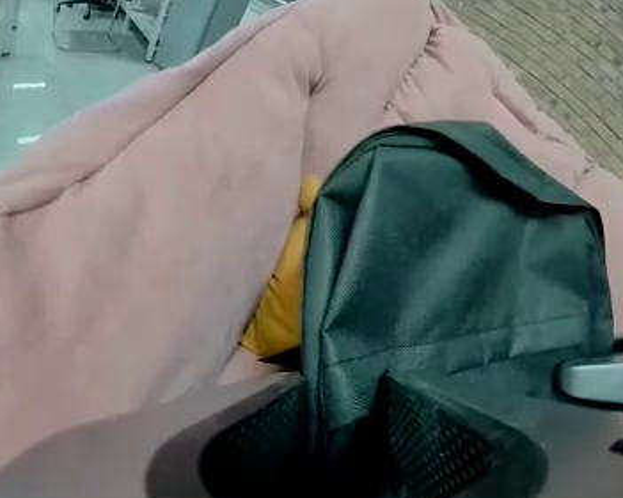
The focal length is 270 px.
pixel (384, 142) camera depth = 12.1 cm
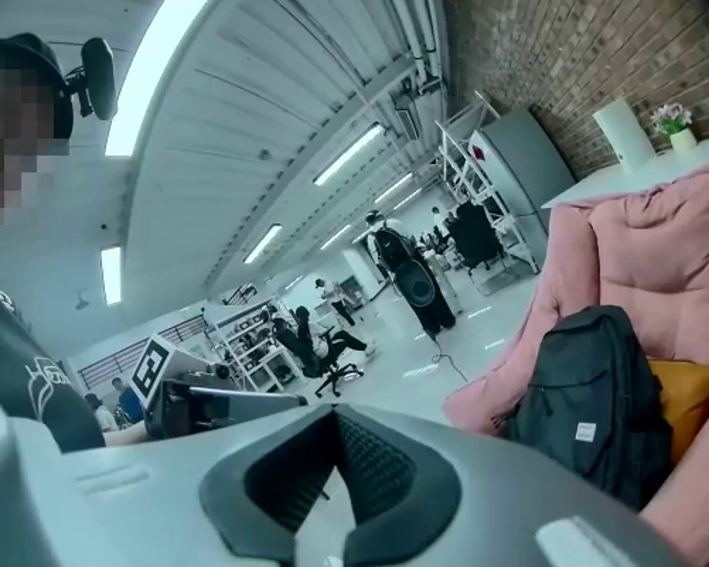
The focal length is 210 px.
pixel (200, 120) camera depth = 134.4 cm
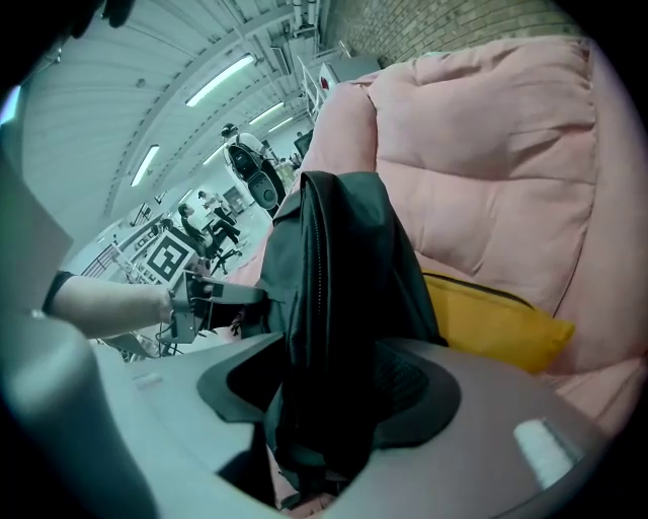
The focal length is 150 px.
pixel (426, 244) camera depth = 23.2 cm
